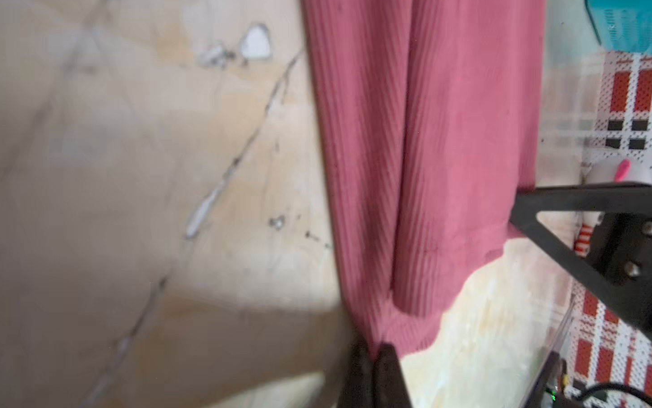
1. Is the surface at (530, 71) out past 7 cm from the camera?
yes
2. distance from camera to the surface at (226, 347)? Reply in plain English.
Looks like 6.8 cm.
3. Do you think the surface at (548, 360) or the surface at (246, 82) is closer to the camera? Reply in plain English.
It looks like the surface at (246, 82) is nearer.
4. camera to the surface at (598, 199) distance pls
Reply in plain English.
14.1 cm, roughly.
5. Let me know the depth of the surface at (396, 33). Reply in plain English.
Roughly 7.2 cm.
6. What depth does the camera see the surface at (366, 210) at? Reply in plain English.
Estimated at 8.5 cm.
